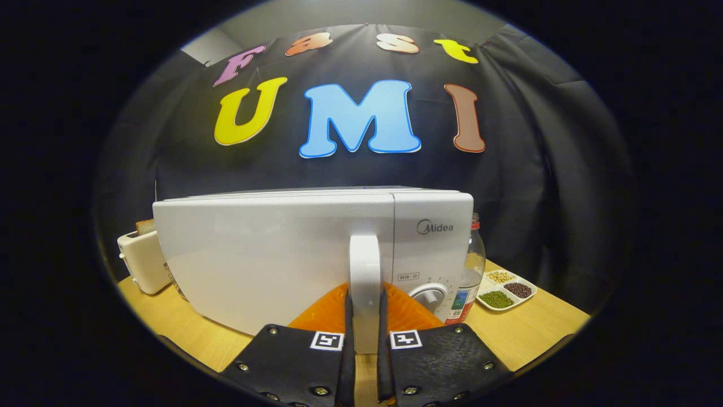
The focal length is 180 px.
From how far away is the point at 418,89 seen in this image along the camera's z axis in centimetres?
45.2

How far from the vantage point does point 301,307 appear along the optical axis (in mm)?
139

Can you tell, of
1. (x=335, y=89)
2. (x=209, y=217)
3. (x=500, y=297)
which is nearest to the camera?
(x=209, y=217)

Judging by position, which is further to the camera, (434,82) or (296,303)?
(434,82)

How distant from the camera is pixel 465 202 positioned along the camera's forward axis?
5.41 inches

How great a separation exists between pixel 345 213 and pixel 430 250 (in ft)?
0.250

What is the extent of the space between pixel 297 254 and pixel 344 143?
0.417 meters

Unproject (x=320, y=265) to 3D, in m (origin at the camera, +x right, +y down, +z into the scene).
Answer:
(-0.036, 0.048, 0.135)

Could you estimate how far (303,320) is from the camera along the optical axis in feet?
0.270

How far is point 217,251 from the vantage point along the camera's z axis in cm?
12.7

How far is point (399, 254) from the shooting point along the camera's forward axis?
0.457ft

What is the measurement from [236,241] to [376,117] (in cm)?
48.8

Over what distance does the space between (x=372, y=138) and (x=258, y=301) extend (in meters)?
0.479

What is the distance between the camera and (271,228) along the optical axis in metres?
0.128

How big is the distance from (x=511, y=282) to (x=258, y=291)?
494mm

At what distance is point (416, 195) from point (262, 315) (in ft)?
0.651

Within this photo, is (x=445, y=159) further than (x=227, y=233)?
Yes

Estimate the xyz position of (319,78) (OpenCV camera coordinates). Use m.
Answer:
(-0.157, -0.506, 0.446)

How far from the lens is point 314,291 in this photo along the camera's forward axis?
5.42 inches

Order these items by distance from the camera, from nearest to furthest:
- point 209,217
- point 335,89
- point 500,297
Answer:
point 209,217
point 500,297
point 335,89

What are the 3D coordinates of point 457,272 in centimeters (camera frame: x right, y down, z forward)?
(8.6, 6.7, 15.0)

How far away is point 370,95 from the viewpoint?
45.0 centimetres
